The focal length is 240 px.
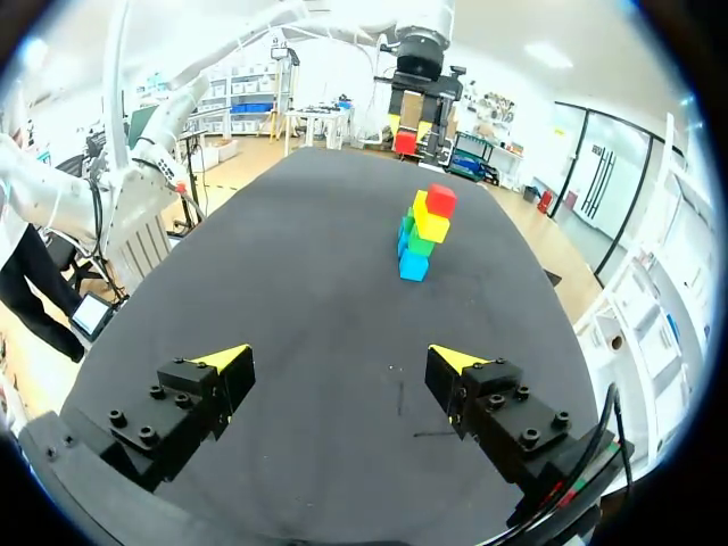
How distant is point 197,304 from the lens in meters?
0.23

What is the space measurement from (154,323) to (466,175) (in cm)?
446.0

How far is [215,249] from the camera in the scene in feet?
1.01

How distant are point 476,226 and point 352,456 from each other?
48.8 cm

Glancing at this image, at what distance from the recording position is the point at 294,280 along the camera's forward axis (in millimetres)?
286

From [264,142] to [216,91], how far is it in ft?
6.59

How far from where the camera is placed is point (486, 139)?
140.01 inches

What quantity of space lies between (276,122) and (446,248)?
185.39 inches

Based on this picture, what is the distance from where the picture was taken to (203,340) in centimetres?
20.2

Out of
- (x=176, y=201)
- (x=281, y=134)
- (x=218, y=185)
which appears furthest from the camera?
(x=281, y=134)

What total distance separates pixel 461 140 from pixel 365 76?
6.796 feet

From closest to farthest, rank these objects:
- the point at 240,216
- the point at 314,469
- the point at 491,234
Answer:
1. the point at 314,469
2. the point at 240,216
3. the point at 491,234

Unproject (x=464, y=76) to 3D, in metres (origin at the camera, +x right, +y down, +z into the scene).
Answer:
(2.101, -3.435, 2.975)

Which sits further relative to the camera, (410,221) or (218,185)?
(218,185)

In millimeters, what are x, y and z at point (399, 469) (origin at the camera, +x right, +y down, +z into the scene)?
(41, 164, 138)

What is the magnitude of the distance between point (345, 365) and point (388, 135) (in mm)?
4504

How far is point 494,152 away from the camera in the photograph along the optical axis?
3664 mm

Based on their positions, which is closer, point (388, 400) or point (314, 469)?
point (314, 469)

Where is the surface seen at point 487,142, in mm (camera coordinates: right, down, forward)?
(2502, -2222, 3413)

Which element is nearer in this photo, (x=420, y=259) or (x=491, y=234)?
(x=420, y=259)

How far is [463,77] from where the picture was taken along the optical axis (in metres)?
2.99

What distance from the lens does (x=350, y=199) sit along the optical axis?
0.47m

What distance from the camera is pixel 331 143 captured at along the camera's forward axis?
2796 millimetres
